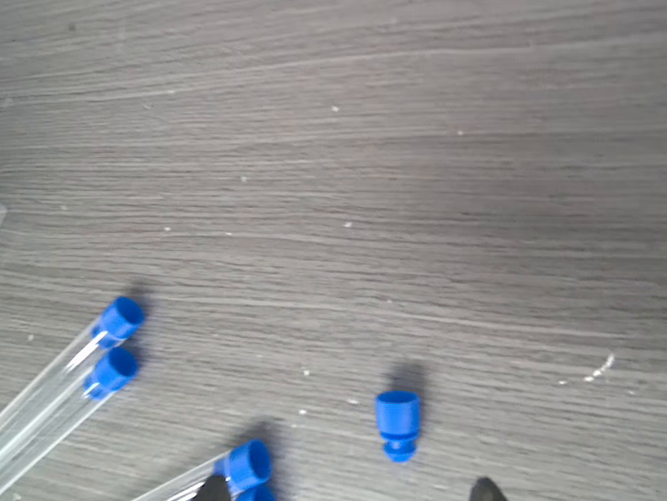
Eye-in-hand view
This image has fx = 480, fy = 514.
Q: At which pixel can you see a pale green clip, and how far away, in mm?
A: No pale green clip in this image.
Q: Depth of the loose blue stopper from the viewer?
A: 171 millimetres.
